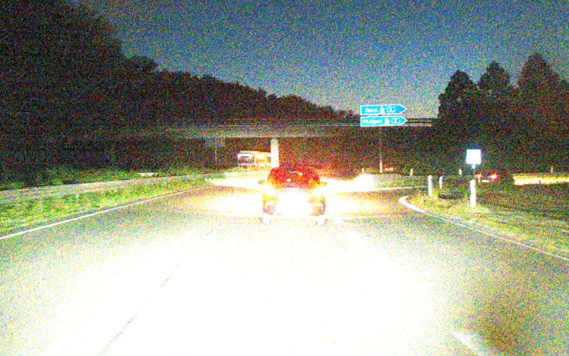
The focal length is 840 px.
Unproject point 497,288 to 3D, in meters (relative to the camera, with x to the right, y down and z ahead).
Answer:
(2.78, 1.37, 11.01)

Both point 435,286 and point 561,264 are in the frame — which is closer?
point 435,286

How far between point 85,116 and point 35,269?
66.9 metres

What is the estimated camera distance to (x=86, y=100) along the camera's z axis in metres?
73.7

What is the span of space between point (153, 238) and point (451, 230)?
7.72 meters

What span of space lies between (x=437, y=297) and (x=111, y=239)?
28.1 ft

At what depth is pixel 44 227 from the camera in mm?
19154

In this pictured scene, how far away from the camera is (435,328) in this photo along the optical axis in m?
8.14

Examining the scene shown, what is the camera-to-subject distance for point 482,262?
542 inches

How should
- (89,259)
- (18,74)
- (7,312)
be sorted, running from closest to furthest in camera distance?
(7,312), (89,259), (18,74)

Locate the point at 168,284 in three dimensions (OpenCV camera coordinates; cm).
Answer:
(-147, 128, 1065)

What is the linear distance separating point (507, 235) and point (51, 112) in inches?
2196

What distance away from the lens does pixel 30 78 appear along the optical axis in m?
68.4

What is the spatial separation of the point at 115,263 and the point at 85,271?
3.06 ft

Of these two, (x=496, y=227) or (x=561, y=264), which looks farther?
(x=496, y=227)

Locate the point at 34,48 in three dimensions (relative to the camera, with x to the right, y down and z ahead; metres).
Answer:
(-20.20, -9.91, 67.29)

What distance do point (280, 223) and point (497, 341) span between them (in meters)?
14.8

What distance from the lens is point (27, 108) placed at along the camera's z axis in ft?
222

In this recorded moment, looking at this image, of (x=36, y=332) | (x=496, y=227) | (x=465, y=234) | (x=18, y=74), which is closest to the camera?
(x=36, y=332)

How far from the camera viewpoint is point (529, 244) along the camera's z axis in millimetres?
17414

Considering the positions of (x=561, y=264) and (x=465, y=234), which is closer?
(x=561, y=264)

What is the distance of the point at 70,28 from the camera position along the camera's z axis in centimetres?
7778

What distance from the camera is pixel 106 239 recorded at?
16719mm
